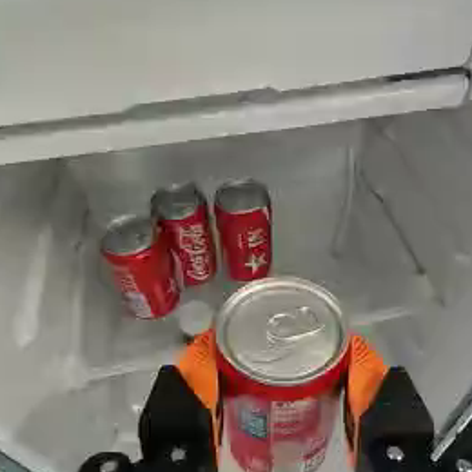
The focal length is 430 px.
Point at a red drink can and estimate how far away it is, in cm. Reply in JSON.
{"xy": [280, 331], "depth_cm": 14.1}
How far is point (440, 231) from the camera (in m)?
0.45
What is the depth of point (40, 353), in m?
0.38
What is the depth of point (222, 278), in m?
0.51
